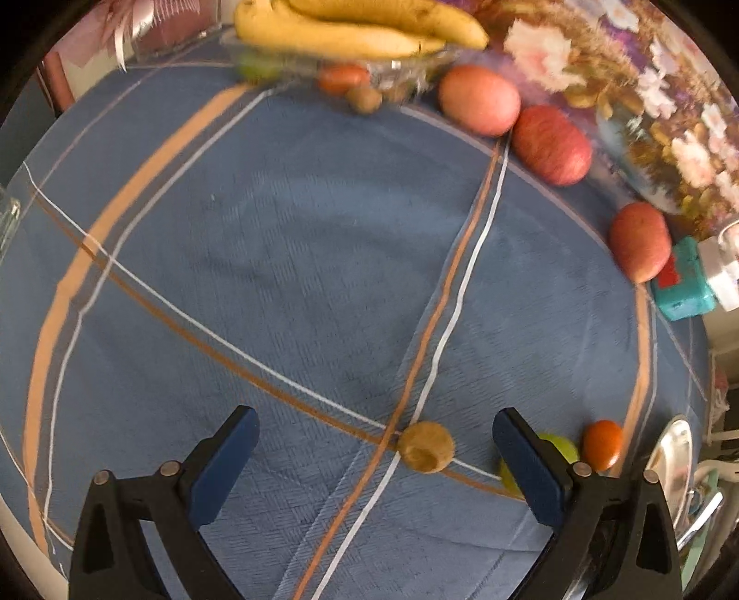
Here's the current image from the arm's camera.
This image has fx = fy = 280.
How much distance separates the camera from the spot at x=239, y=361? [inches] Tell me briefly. Roughly 4.8 in.
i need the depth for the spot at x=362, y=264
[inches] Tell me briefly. 5.7 in from the camera.
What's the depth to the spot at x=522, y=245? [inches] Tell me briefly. It's 6.6 in away.
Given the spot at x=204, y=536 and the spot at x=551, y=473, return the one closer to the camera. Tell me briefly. The nearer one is the spot at x=551, y=473.
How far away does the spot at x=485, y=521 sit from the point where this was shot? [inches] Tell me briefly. 4.9 in from the camera.
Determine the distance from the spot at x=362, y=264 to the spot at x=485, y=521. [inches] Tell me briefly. 6.4 in
